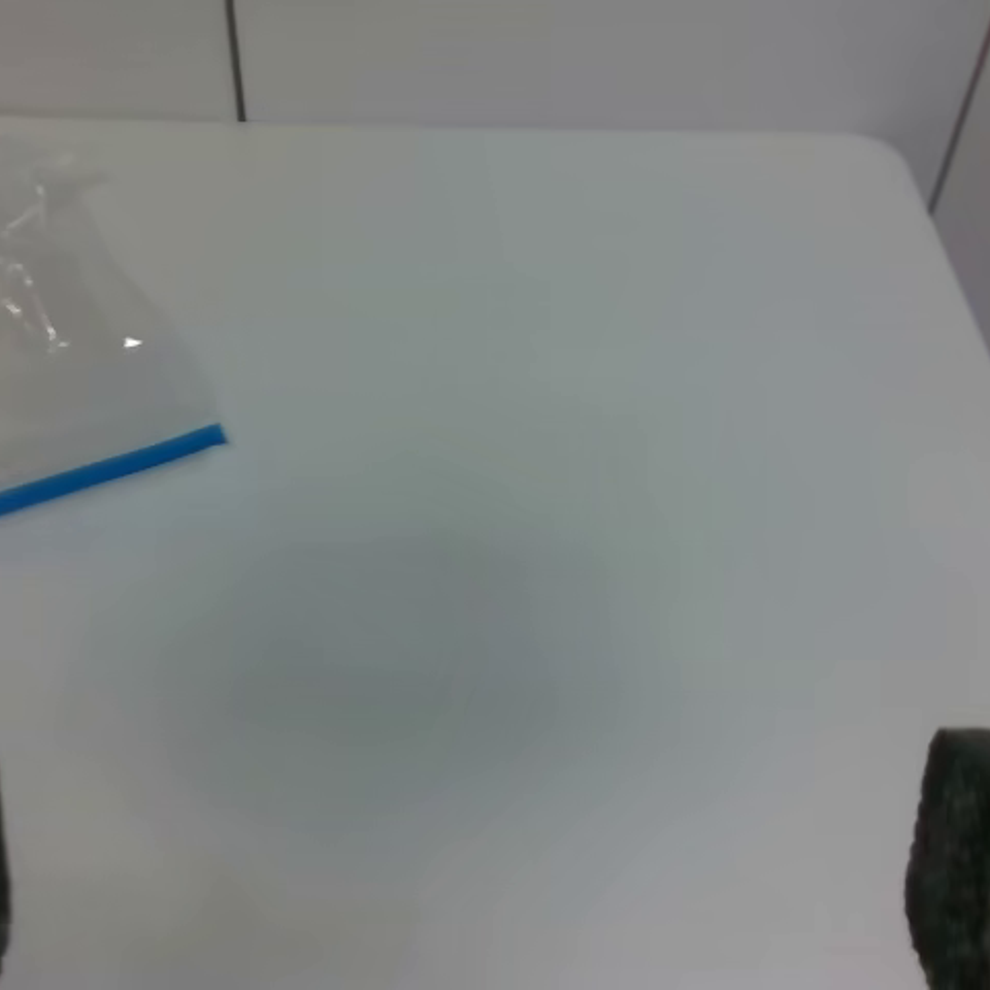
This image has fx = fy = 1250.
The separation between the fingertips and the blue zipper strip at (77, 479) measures 40 centimeters.
